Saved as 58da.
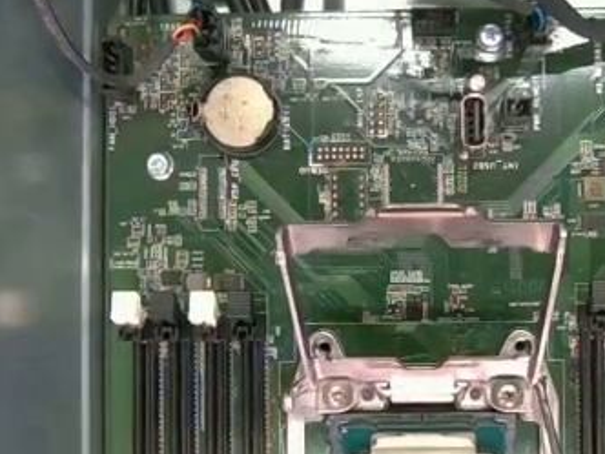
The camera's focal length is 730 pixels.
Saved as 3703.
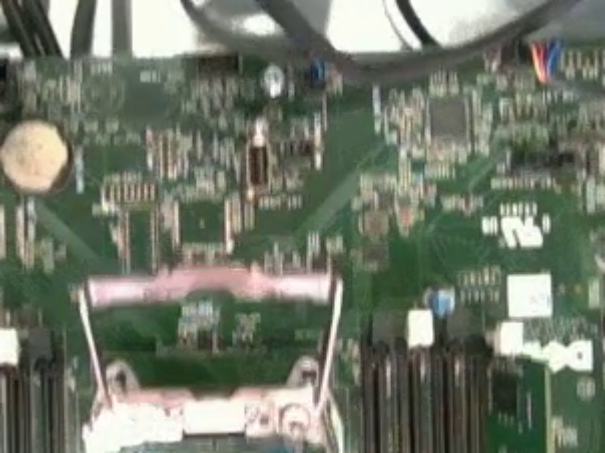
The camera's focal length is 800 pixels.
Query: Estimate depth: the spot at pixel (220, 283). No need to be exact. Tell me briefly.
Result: It's roughly 234 mm from the lens.
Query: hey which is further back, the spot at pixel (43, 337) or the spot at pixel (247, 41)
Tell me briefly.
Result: That would be the spot at pixel (247, 41).
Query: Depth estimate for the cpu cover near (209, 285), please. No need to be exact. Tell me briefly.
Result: 234 mm, roughly.
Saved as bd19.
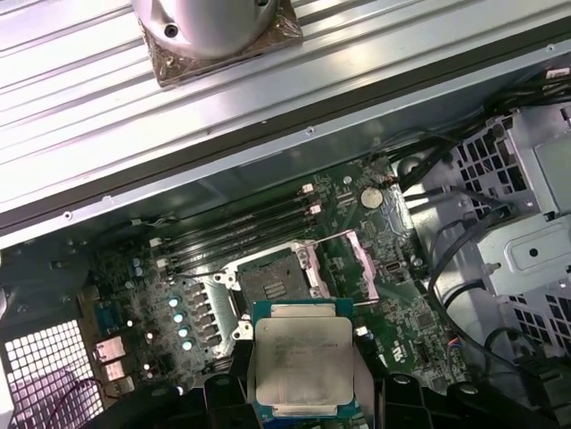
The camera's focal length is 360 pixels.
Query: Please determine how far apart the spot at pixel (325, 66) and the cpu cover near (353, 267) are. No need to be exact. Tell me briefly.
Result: 209 mm
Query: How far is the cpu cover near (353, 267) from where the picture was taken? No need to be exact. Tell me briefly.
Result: Estimated at 330 mm.
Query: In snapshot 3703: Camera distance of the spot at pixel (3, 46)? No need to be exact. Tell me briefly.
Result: Approximately 243 mm.
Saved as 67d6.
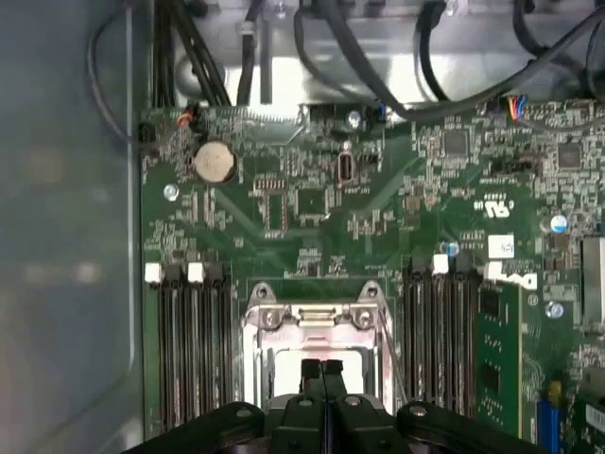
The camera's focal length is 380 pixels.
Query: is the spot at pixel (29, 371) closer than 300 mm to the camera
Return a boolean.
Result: true
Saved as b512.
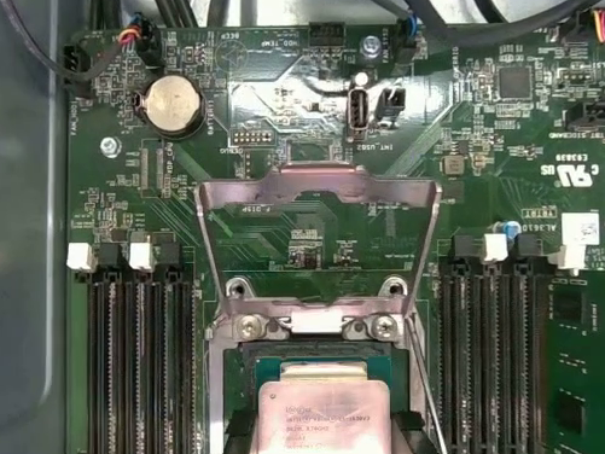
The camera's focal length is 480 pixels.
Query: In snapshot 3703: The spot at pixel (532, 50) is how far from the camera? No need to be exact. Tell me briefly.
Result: Its depth is about 231 mm.
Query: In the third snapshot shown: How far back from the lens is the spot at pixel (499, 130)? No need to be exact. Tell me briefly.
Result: I'd say 265 mm.
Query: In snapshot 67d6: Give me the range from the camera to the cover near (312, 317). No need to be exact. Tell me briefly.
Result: Its depth is about 185 mm.
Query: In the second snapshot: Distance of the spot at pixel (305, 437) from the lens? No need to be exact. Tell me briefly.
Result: 231 mm from the camera.
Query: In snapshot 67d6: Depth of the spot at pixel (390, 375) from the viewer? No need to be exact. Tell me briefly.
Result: Around 188 mm.
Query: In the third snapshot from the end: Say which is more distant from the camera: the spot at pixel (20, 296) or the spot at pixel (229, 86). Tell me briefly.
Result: The spot at pixel (229, 86), I'd say.
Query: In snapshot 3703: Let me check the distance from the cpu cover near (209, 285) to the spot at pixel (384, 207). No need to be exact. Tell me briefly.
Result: About 56 mm apart.
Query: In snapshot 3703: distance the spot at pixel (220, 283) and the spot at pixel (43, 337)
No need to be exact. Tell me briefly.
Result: About 54 mm apart.
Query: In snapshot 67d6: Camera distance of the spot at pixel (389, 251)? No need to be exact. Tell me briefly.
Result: Approximately 191 mm.
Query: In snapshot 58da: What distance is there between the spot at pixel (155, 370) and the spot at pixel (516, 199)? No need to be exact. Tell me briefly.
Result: Estimated: 112 mm.
